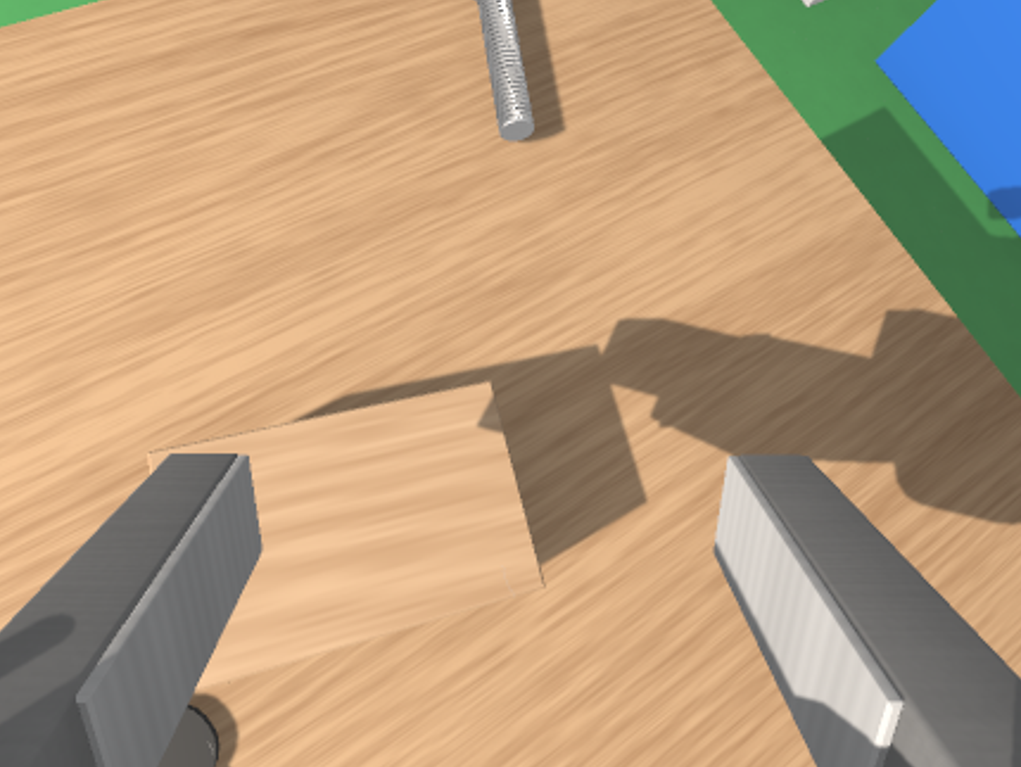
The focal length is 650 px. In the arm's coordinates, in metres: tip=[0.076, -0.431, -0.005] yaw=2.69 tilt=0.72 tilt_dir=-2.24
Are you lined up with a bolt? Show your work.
Bolt: pixel (499, 32)
Where the gripper would land if it went straight down: (441, 523)
Offset right in the image ≈ 0.018 m
Offset up in the image ≈ 0.160 m
Image right, in the arm's axes = (cos(yaw), sin(yaw)) = (cos(2.69), sin(2.69)) = (-0.900, 0.436)
Image up, in the arm's axes = (-sin(yaw), cos(yaw)) = (-0.436, -0.900)
Move = offset right · image right + offset up · image up = 0.018 · (-0.900, 0.436) + 0.160 · (-0.436, -0.900) = (-0.086, -0.136) m
Goal = tip + move = (0.076, -0.431) + (-0.086, -0.136) = (-0.010, -0.567) m
Distance to move = √((-0.086)² + (-0.136)²) = 0.161 m
Lined up (within 0.02 m)? 0.161 ≥ 0.02, so no
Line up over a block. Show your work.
Block: pixel (373, 525)
Where the gripper would land if it went straight down: (441, 523)
Offset right in the image ≈ -0.014 m
Offset up in the image ≈ 0.000 m
Image right, in the arm's axes = (cos(yaw), sin(yaw)) = (cos(2.69), sin(2.69)) = (-0.900, 0.436)
Image up, in the arm's axes = (-sin(yaw), cos(yaw)) = (-0.436, -0.900)
Move = offset right · image right + offset up · image up = -0.014 · (-0.900, 0.436) + 0.000 · (-0.436, -0.900) = (0.013, -0.006) m
Goal = tip + move = (0.076, -0.431) + (0.013, -0.006) = (0.089, -0.437) m
Distance to move = √(0.013² + (-0.006)²) = 0.014 m
Already lined up (within 0.02 m)? 0.014 < 0.02, so yes
